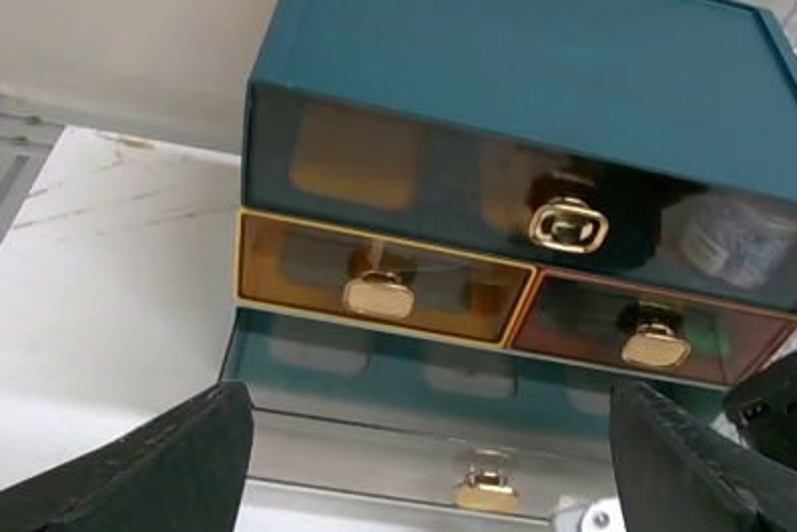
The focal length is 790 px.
Between the brass knob at 482,490 and the gold knob at 567,225, my fingertips are closest to the gold knob.
